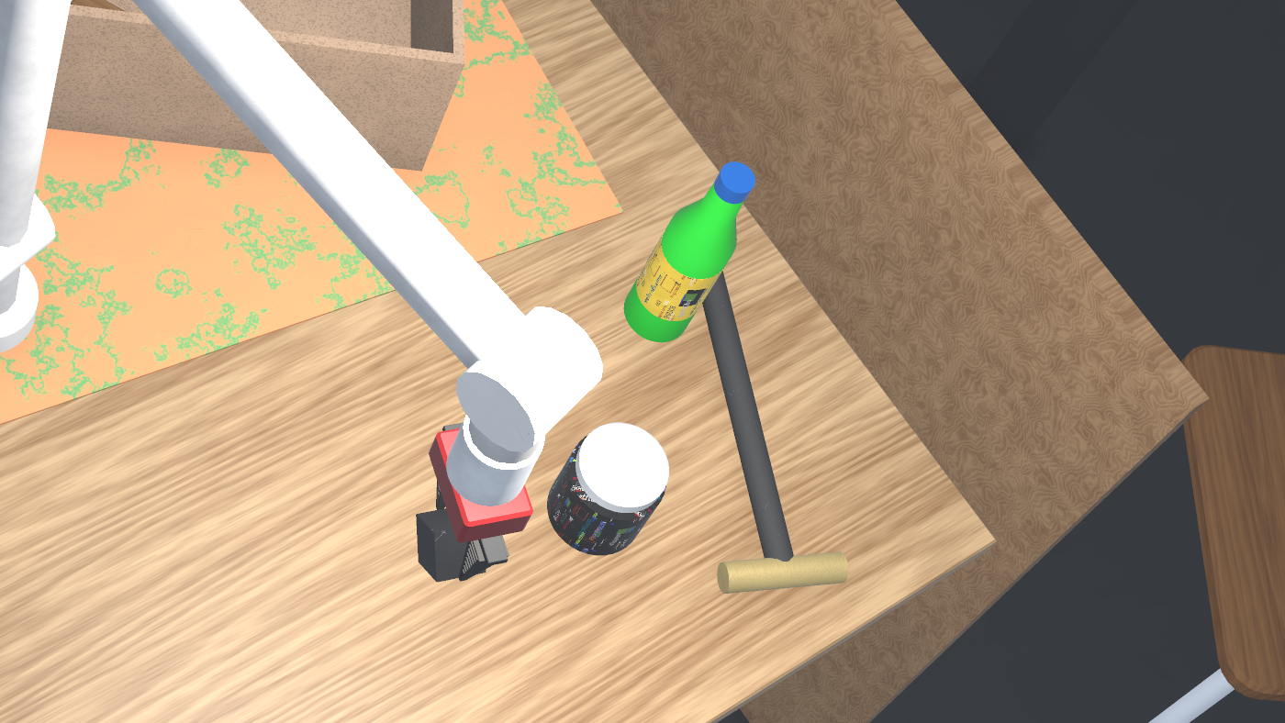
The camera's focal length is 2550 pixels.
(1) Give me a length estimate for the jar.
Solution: I'd put the jar at 0.12 m.
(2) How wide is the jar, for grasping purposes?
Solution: About 0.08 m across.
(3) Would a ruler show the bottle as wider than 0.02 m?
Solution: Yes
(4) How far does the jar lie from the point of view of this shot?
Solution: That's 2.06 m.
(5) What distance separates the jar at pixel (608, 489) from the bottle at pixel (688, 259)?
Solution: It comes to 0.22 m.
